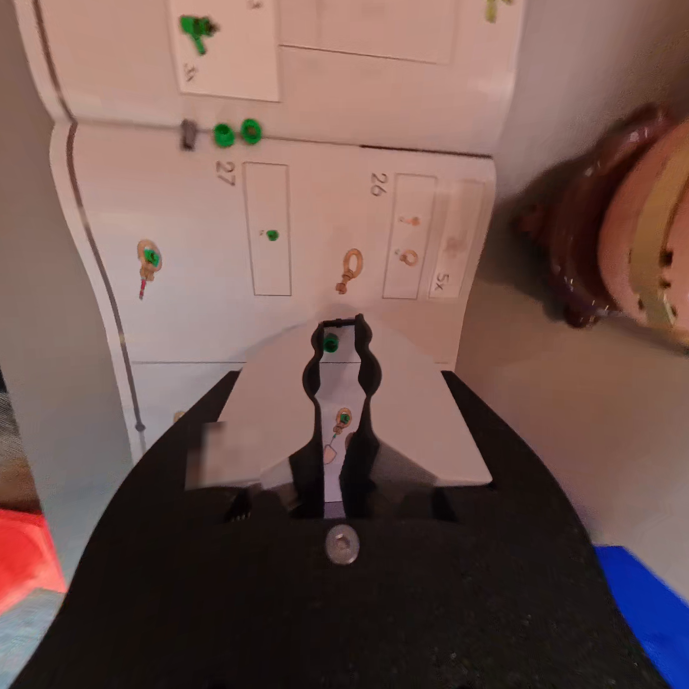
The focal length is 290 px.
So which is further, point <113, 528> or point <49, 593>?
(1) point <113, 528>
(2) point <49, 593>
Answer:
2
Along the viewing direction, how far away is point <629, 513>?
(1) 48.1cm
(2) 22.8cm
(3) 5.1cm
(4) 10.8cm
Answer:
2
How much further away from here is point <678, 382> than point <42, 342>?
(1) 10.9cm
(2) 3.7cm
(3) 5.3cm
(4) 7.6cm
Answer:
3
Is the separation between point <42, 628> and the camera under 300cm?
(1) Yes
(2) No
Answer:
1
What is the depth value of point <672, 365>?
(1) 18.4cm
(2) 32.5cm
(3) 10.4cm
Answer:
1
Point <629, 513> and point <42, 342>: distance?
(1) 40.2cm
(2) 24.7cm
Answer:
1
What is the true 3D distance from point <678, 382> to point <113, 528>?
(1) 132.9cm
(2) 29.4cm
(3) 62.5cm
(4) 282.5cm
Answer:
2
